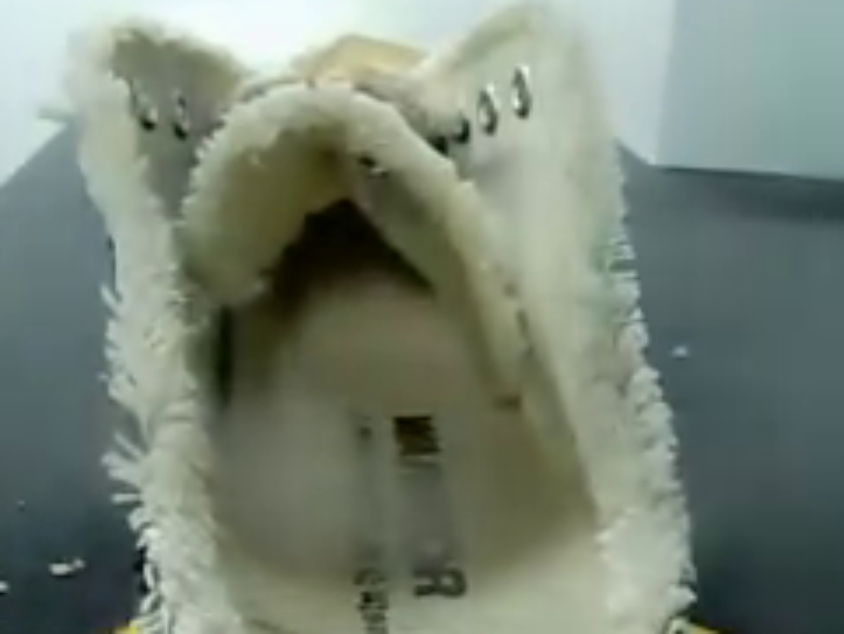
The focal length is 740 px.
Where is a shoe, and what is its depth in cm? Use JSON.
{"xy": [397, 478], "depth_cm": 12.9}
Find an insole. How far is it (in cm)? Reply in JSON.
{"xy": [411, 565], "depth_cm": 11.5}
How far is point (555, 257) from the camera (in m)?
0.11
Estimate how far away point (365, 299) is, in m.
0.15
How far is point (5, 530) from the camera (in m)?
0.15
